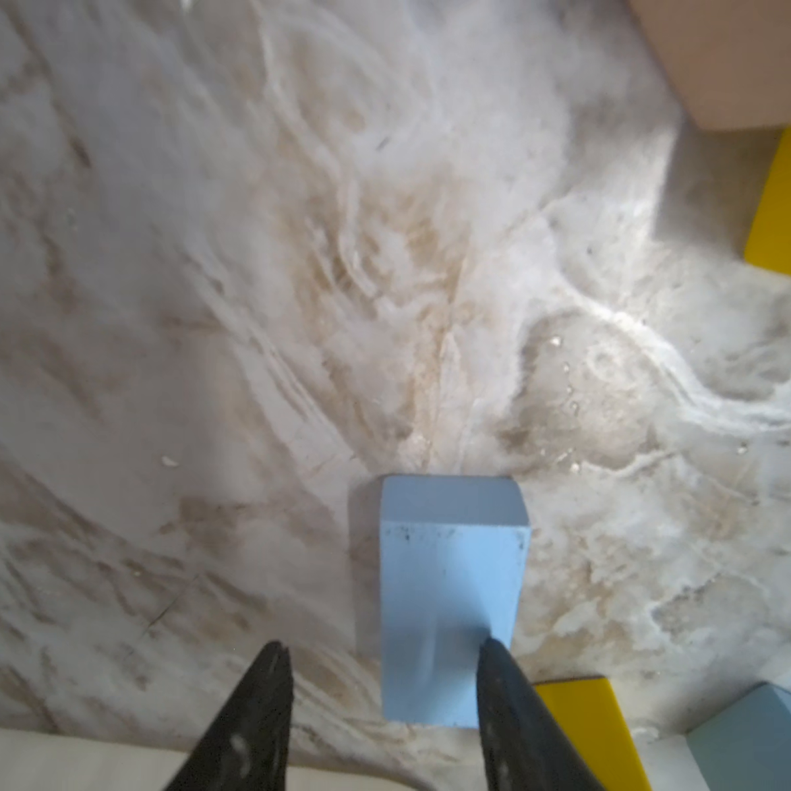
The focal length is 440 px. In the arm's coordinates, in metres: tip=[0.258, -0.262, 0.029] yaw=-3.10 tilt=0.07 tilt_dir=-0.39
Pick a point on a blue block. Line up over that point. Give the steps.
Blue block: at (446, 590)
Spot straight below the gripper: (387, 653)
Gap right in the picture ≈ 0.012 m
Gap up in the picture ≈ 0.019 m
Picture right, in the arm's axes = (cos(yaw), sin(yaw)) = (cos(-3.10), sin(-3.10)) = (-0.999, -0.042)
Picture up, in the arm's axes = (-sin(yaw), cos(yaw)) = (0.042, -0.999)
Move = gap right × picture right + gap up × picture up = 0.012 × (-0.999, -0.042) + 0.019 × (0.042, -0.999) = (-0.011, -0.019) m
Goal = tip + move = (0.258, -0.262) + (-0.011, -0.019) = (0.247, -0.281) m
Distance to move = √((-0.011)² + (-0.019)²) = 0.022 m
Lined up already (within 0.02 m)? 0.022 ≥ 0.02, so no
